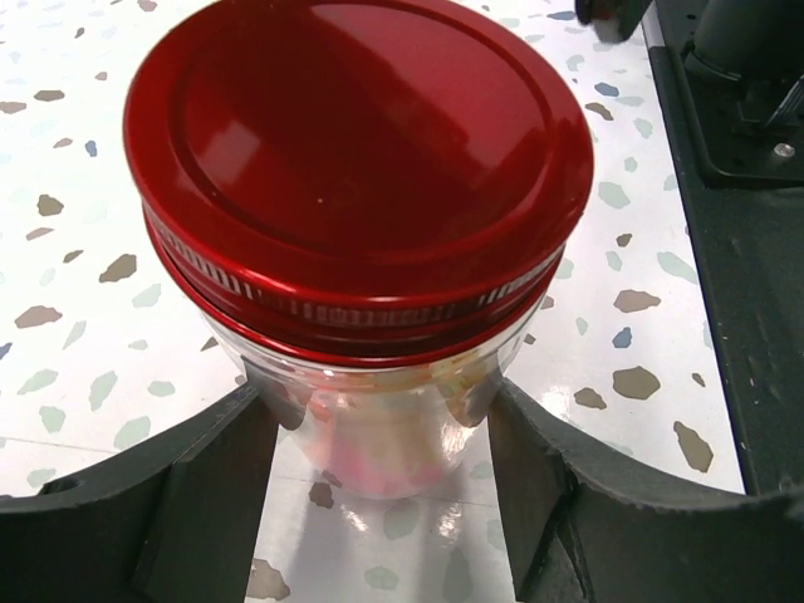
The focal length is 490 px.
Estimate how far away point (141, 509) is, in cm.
6.5
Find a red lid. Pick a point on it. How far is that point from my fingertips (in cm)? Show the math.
Where the fingertips would meet: at (382, 386), depth: about 14.8 cm
Red lid: at (364, 172), depth: about 6.1 cm
Ahead = object depth - fingertip depth = 6.1 - 14.8 = -8.7 cm
Right of the fingertips: about 0.3 cm
Down from the fingertips: about -4.1 cm
Distance = sqrt(ahead^2 + right^2 + down^2) = sqrt((-8.7)^2 + 0.3^2 + (-4.1)^2) = 9.6 cm
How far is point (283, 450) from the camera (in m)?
0.189
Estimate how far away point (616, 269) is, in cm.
23.0
